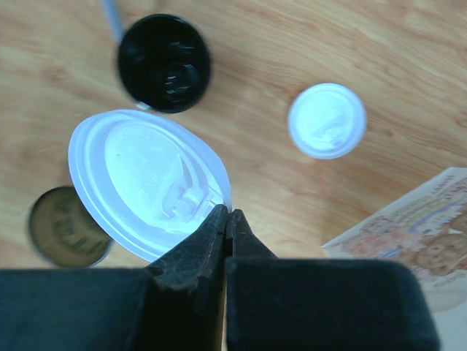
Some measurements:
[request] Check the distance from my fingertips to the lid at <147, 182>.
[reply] 51 millimetres
